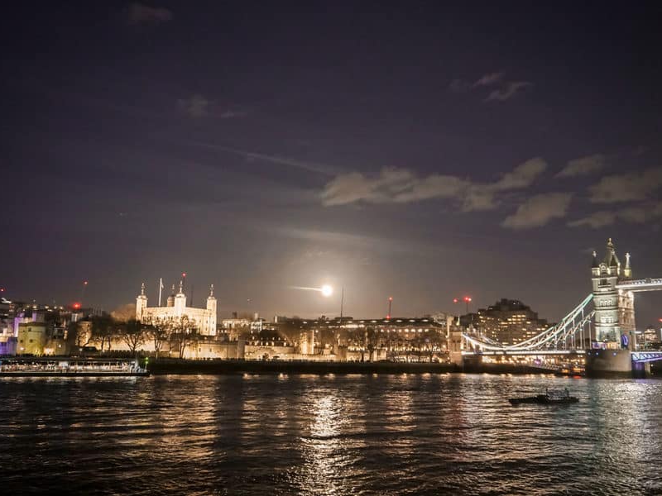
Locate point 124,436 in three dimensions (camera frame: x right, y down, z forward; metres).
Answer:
(-12.16, 11.10, 35.85)

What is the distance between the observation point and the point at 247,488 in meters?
24.3

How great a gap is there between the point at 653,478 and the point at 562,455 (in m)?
5.75

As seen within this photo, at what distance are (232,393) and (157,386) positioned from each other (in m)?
14.6

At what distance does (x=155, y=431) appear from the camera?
3789cm

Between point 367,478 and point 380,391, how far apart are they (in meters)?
52.7

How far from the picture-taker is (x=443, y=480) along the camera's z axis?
26875 millimetres

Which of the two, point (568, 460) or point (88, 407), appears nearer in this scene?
point (568, 460)

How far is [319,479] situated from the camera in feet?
86.6

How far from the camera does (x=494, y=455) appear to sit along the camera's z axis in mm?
33251

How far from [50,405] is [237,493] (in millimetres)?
34578

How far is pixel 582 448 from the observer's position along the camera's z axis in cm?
3634

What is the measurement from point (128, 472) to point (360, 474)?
10213mm

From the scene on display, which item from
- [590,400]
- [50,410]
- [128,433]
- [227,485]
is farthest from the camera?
[590,400]

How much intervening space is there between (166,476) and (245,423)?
1676 centimetres

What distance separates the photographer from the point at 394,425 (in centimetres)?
4376

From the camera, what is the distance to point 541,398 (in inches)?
2575

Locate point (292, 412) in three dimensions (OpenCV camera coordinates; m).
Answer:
(-3.19, 13.68, 50.45)

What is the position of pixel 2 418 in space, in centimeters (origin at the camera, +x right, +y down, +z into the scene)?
(-2292, 1193, 4240)

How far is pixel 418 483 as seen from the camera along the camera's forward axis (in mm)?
26214

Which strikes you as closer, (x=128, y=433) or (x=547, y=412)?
(x=128, y=433)

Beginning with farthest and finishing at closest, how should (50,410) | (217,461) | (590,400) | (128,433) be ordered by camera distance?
(590,400)
(50,410)
(128,433)
(217,461)

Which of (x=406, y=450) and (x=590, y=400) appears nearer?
(x=406, y=450)
